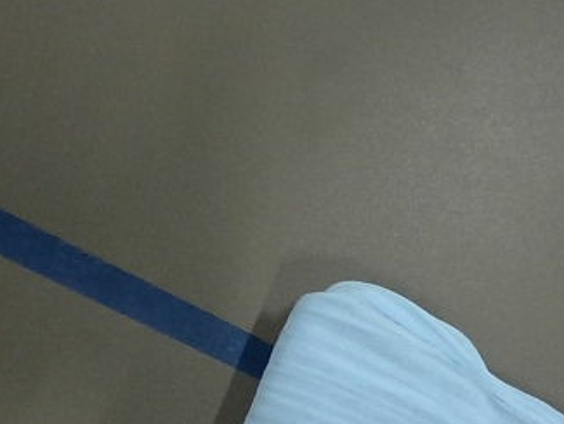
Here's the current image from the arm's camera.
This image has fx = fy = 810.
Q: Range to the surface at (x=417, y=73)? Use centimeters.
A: Approx. 25.0cm.
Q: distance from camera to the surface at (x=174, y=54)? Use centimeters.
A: Approx. 22.4cm.
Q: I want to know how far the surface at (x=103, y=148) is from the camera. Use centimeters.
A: Approx. 21.3cm.
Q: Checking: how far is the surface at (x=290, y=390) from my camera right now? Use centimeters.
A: Approx. 21.1cm.
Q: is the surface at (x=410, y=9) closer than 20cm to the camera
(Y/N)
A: N.
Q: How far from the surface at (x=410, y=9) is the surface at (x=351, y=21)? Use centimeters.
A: Approx. 2.2cm.
